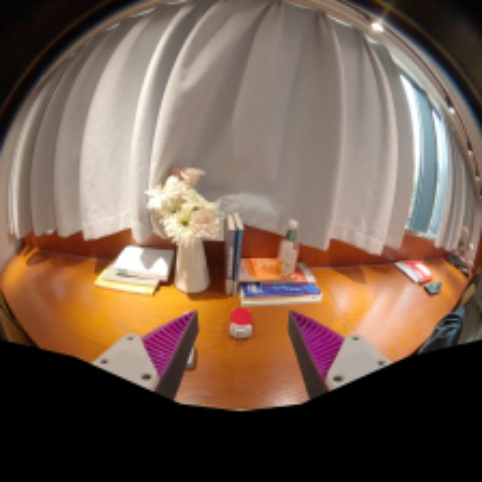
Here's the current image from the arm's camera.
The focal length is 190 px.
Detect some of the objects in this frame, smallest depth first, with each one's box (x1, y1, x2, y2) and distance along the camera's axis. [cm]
1. small red-lidded jar: [230, 308, 252, 338]; 46.4 cm
2. white flower bouquet: [146, 168, 222, 247]; 49.5 cm
3. upright book: [224, 215, 237, 295]; 56.1 cm
4. yellow notebook: [95, 273, 157, 295]; 57.3 cm
5. white flower vase: [174, 239, 211, 293]; 60.1 cm
6. clear pump bottle: [278, 219, 299, 278]; 62.5 cm
7. blue book: [243, 282, 321, 297]; 62.9 cm
8. white notebook: [114, 245, 174, 282]; 63.7 cm
9. orange book: [239, 258, 316, 284]; 69.1 cm

